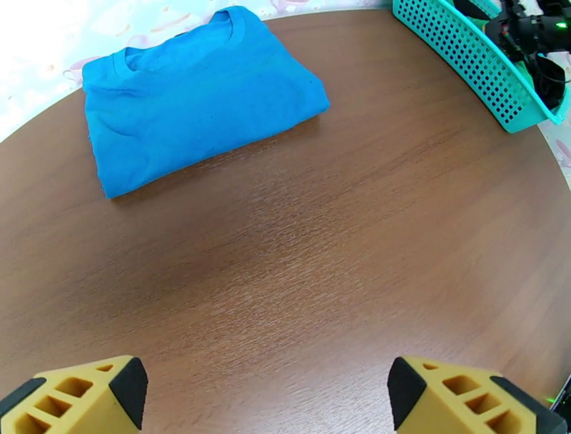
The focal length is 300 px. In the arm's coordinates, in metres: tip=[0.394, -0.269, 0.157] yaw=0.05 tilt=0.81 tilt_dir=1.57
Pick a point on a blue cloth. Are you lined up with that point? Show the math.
Blue cloth: at (169, 106)
Where the gripper would land if lowered straight down: (266, 345)
Error right in the picture ≈ -0.094 m
Error up in the picture ≈ 0.204 m
Picture right, in the arm's axes = (cos(yaw), sin(yaw)) = (cos(0.05), sin(0.05)) = (0.999, 0.050)
Picture up, in the arm's axes = (-sin(yaw), cos(yaw)) = (-0.050, 0.999)
Move = error right × picture right + error up × picture up = -0.094 × (0.999, 0.050) + 0.204 × (-0.050, 0.999) = (-0.104, 0.199) m
Goal = tip + move = (0.394, -0.269) + (-0.104, 0.199) = (0.290, -0.070) m
Distance to move = √((-0.104)² + 0.199²) = 0.225 m
Lined up (within 0.02 m)? 0.225 ≥ 0.02, so no
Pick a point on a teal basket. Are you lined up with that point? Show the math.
Teal basket: at (508, 96)
Where the gripper would land if lowered straight down: (266, 345)
Error right in the picture ≈ 0.323 m
Error up in the picture ≈ 0.270 m
Picture right, in the arm's axes = (cos(yaw), sin(yaw)) = (cos(0.05), sin(0.05)) = (0.999, 0.050)
Picture up, in the arm's axes = (-sin(yaw), cos(yaw)) = (-0.050, 0.999)
Move = error right × picture right + error up × picture up = 0.323 × (0.999, 0.050) + 0.270 × (-0.050, 0.999) = (0.309, 0.286) m
Goal = tip + move = (0.394, -0.269) + (0.309, 0.286) = (0.703, 0.017) m
Distance to move = √(0.309² + 0.286²) = 0.421 m
Lined up (within 0.02 m)? 0.421 ≥ 0.02, so no
